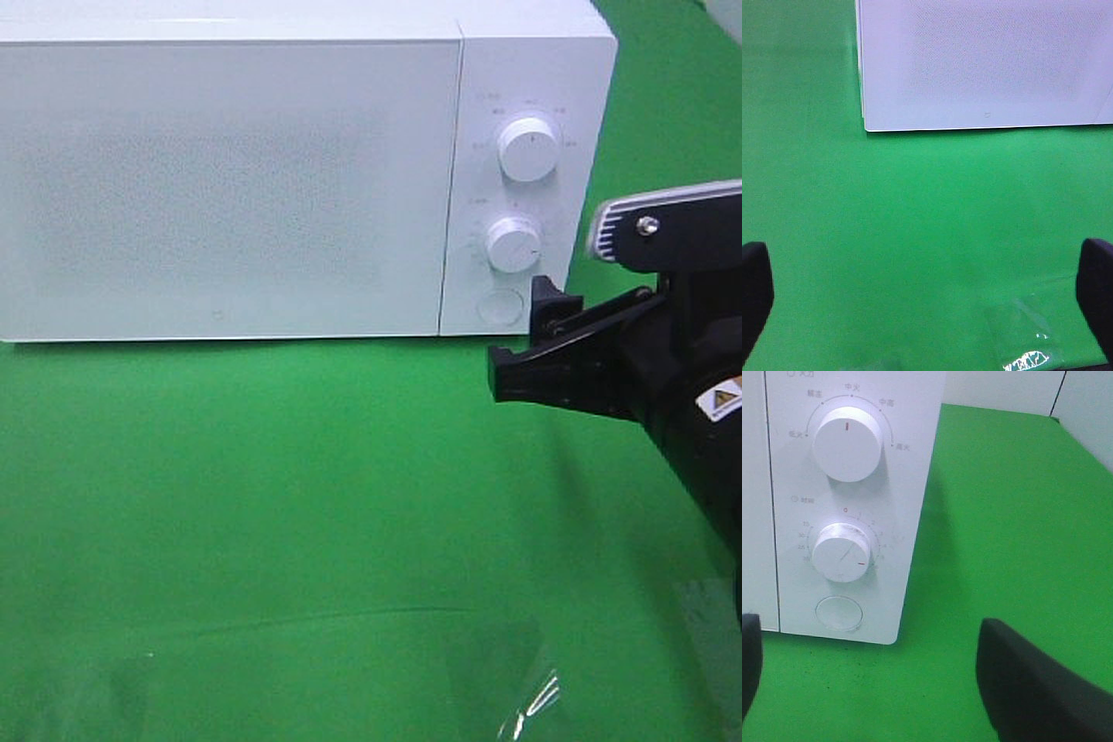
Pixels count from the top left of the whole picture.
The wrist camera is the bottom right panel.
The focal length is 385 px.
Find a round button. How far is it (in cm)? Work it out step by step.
Position in the image: (839, 613)
Opposite edges: (815, 614), (862, 614)
Apparent size = 862 - 815 = 47 px
Physical size ~ 3.5 cm
Distance from the camera = focal length * physical size / apparent size = 385 * 3.5 / 47 = 28.7 cm
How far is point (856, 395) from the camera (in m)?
0.20
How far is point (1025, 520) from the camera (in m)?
0.53
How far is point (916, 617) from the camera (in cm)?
36.0
